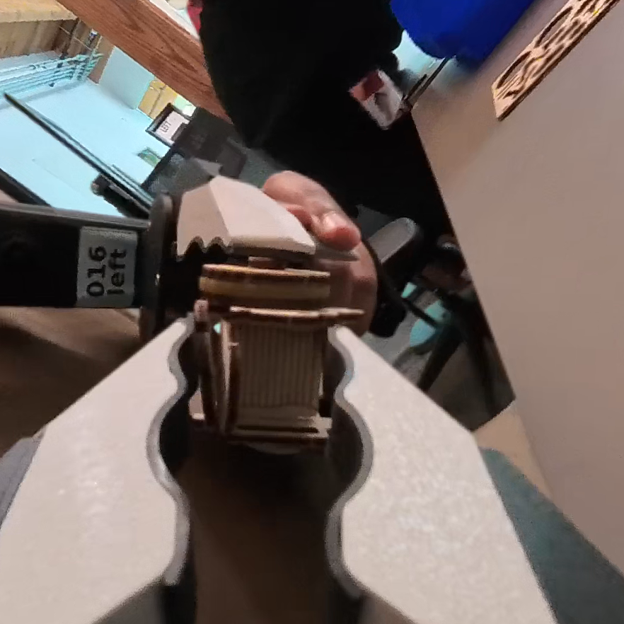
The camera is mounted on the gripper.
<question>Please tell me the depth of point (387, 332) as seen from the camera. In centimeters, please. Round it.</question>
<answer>I'd say 31 centimeters.</answer>
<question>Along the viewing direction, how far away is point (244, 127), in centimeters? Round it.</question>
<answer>About 93 centimeters from the camera.</answer>
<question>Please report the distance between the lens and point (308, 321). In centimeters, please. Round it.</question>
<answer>Its depth is about 14 centimeters.</answer>
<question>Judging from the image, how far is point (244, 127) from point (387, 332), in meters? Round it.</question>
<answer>It's about 0.70 meters.</answer>
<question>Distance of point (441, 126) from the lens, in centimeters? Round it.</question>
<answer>It's 60 centimeters away.</answer>
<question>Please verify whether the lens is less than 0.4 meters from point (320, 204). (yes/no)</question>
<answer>Yes</answer>
